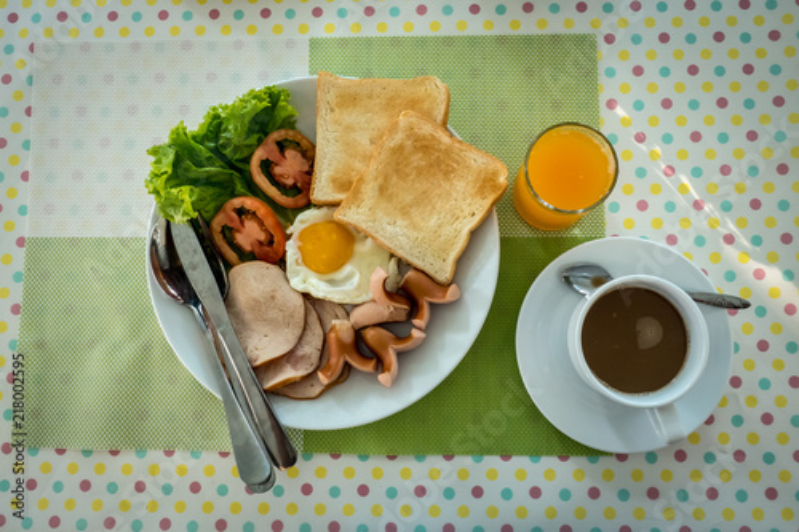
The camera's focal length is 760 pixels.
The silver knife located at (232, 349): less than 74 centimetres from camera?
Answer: yes
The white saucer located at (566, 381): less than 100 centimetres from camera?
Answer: yes
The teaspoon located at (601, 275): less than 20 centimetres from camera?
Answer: no
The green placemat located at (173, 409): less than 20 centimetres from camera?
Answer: no
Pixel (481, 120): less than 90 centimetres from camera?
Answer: yes
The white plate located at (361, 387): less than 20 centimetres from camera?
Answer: no
